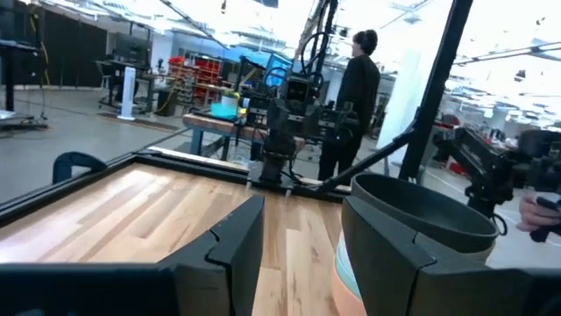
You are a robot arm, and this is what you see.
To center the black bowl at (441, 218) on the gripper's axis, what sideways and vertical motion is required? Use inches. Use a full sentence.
The sideways and vertical offset from the gripper's axis to the black bowl at (441, 218) is 7.3 inches to the right and 5.1 inches down.

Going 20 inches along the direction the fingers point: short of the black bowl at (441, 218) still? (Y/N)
N

